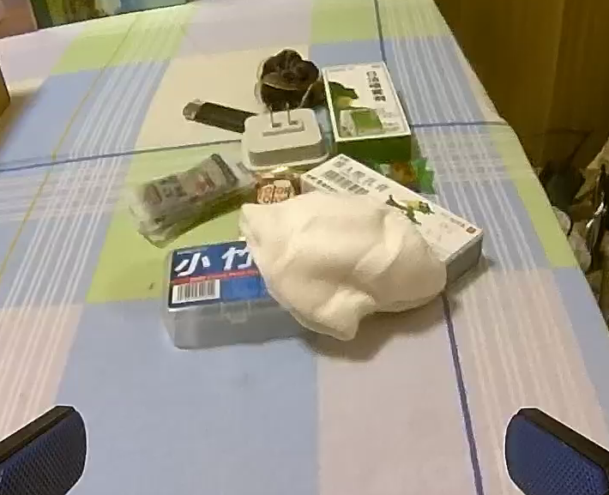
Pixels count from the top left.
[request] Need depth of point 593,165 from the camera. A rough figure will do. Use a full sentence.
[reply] Measured from the camera, point 593,165 is 100 centimetres away.
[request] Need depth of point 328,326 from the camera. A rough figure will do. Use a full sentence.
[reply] Measured from the camera, point 328,326 is 33 centimetres away.
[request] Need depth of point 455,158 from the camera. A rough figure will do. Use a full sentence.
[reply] Measured from the camera, point 455,158 is 48 centimetres away.
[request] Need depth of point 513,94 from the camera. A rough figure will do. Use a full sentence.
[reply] Measured from the camera, point 513,94 is 101 centimetres away.
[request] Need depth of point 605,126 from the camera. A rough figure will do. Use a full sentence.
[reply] Measured from the camera, point 605,126 is 106 centimetres away.
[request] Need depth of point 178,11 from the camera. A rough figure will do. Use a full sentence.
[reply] Measured from the camera, point 178,11 is 75 centimetres away.
